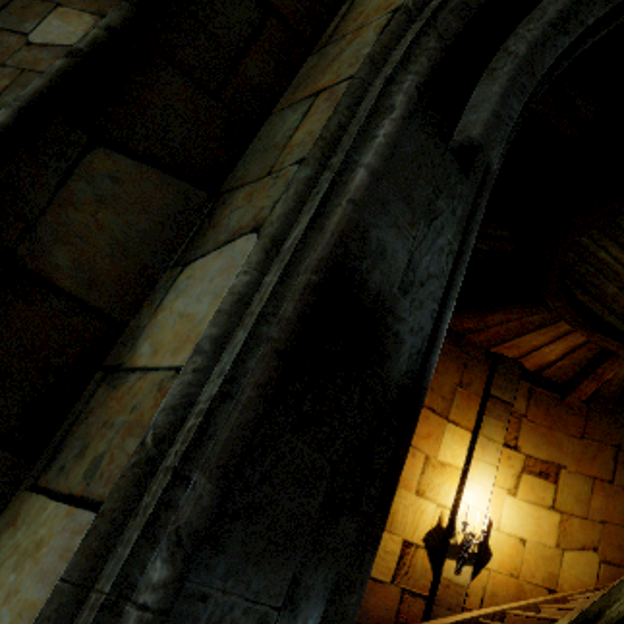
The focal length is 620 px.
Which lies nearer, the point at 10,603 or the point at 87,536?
the point at 87,536

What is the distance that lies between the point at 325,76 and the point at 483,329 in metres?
7.50

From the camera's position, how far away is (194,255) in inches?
94.1

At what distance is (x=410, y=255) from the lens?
1.99 meters

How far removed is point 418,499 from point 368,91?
7.86 m

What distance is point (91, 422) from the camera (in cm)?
207

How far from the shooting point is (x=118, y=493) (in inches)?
57.9

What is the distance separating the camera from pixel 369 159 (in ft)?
6.03

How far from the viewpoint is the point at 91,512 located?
1.72m

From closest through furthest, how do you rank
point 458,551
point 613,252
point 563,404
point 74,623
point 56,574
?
point 74,623
point 56,574
point 613,252
point 458,551
point 563,404

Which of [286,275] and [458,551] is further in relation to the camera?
[458,551]

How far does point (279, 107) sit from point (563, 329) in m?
7.05

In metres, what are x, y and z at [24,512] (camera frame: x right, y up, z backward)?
(-0.82, -0.60, -1.99)

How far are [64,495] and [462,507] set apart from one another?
813cm

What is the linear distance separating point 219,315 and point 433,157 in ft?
3.10

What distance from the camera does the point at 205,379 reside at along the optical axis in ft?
5.29

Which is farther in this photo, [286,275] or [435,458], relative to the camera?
[435,458]

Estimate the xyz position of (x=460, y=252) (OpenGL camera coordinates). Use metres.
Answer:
(0.55, 0.22, -2.19)

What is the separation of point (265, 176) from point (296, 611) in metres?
1.52

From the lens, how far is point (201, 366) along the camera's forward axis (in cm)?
161

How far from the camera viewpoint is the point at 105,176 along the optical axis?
242 cm

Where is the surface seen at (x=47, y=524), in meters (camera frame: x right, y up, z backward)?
(-0.70, -0.59, -1.84)

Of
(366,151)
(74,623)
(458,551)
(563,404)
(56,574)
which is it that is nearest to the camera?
(74,623)
